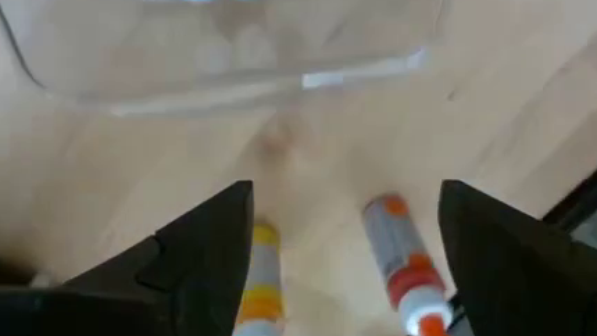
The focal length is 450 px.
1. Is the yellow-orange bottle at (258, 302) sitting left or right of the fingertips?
left
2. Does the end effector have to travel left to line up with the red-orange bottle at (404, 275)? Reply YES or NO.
NO
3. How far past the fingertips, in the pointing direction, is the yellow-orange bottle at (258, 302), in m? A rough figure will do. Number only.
0.11
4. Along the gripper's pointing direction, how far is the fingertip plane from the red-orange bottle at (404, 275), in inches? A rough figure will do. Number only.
5
